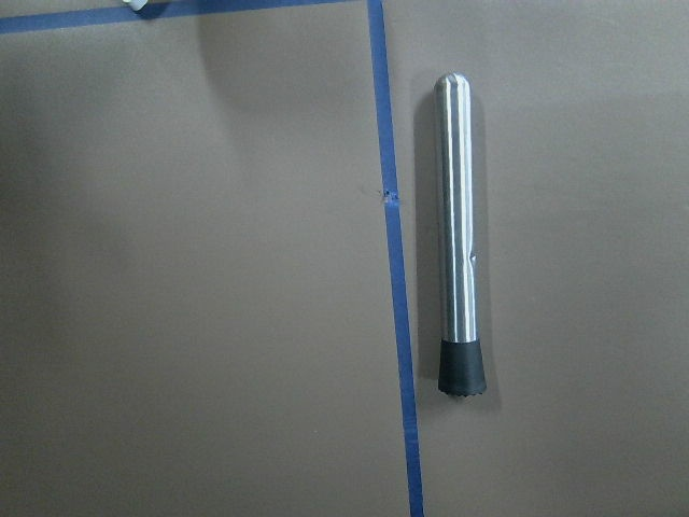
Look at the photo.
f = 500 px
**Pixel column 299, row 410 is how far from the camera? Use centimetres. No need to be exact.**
around 35 cm

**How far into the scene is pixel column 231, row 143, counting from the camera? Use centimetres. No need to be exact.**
around 33 cm

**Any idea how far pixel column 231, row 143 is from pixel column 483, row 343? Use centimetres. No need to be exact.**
around 22 cm

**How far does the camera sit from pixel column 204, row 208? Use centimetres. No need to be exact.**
around 34 cm

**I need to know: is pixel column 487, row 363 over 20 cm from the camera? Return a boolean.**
true

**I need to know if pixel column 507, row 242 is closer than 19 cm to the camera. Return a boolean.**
false

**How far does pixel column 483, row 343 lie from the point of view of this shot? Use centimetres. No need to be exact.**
around 35 cm

